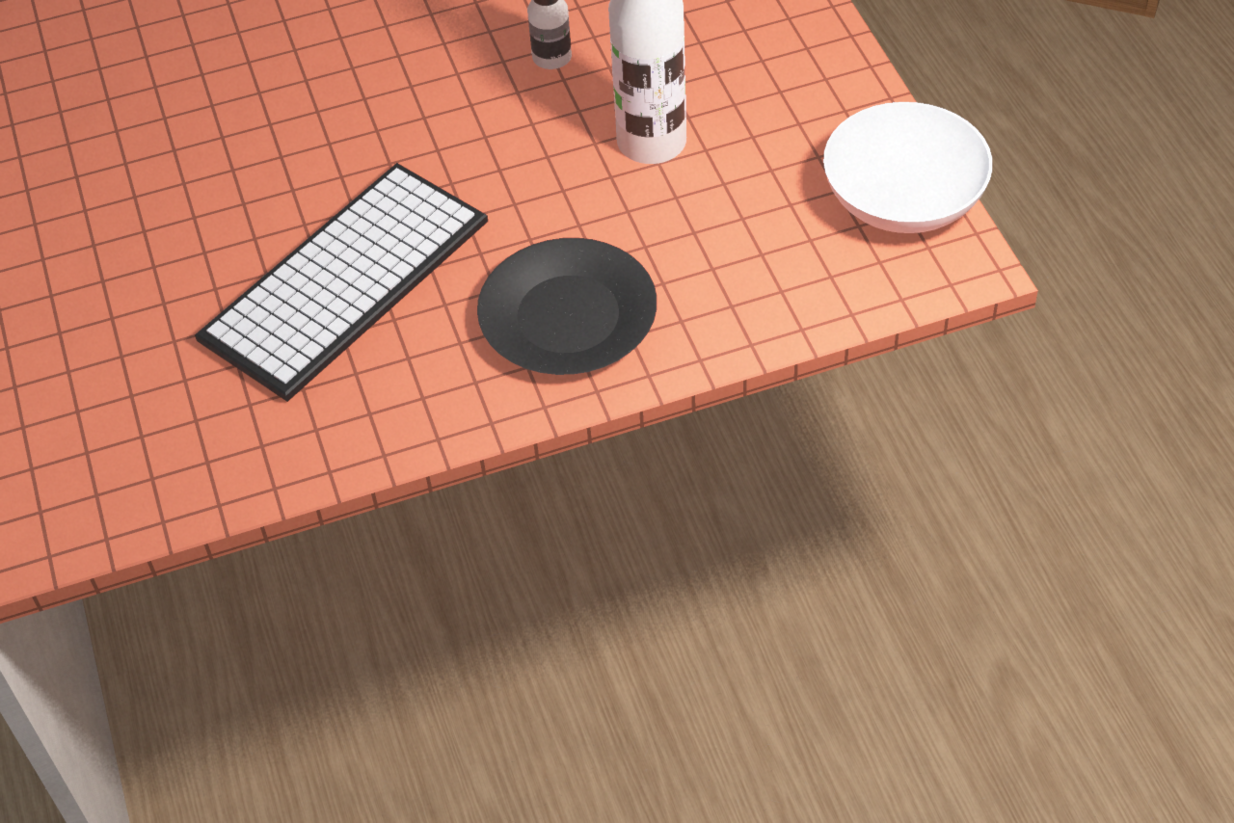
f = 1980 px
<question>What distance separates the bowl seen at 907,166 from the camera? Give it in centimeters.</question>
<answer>approx. 211cm</answer>
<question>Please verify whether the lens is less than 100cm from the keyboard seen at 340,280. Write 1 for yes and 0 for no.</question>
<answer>0</answer>
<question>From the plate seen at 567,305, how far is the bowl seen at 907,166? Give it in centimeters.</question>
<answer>approx. 40cm</answer>
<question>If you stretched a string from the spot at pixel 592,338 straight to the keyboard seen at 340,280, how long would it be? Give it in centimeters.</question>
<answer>approx. 27cm</answer>
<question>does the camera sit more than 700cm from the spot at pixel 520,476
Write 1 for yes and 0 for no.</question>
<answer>0</answer>
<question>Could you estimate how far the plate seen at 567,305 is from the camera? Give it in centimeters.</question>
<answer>approx. 201cm</answer>
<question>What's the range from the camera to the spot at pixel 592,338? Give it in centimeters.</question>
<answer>approx. 198cm</answer>
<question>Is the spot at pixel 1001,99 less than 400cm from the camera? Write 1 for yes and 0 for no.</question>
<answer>1</answer>
